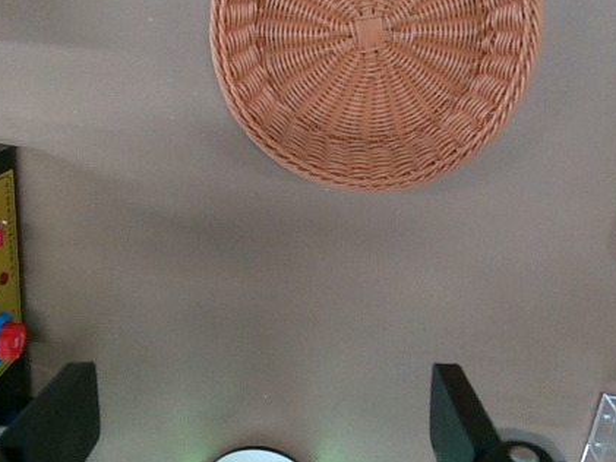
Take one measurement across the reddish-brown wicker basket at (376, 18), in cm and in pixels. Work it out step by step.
Actual size ≈ 28.6 cm
Edge pixels: (212, 6), (538, 33)
Size in the image = √((538 - 212)² + (33 - 6)²) = 327 px
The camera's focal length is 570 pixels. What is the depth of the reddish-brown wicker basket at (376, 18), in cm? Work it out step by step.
Depth = focal length × actual size / size in the image = 570 × 28.6 / 327 = 49.9 cm
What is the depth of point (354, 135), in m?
0.572
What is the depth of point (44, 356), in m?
0.697
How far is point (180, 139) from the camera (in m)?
0.599
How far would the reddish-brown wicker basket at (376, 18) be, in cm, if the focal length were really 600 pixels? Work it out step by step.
Depth = focal length × actual size / size in the image = 600 × 28.6 / 327 = 52.5 cm
